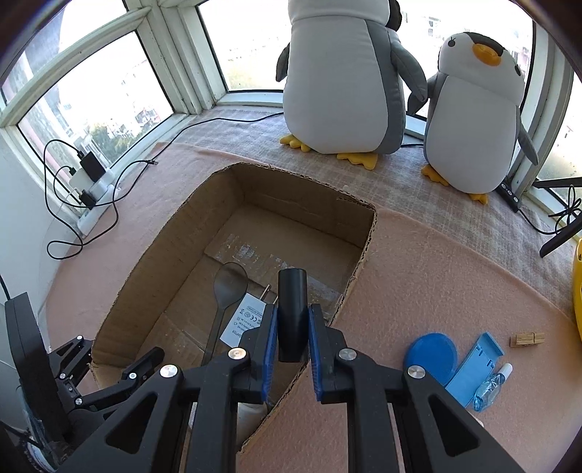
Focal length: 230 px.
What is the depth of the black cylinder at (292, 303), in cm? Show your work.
Actual size ≈ 5.2 cm
Endpoints: (292, 268), (292, 362)
Size in the image = 362 - 268 = 94 px
Depth = focal length × actual size / size in the image = 230 × 5.2 / 94 = 12.7 cm
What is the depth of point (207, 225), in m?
0.230
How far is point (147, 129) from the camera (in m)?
0.436
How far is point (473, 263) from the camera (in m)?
0.181
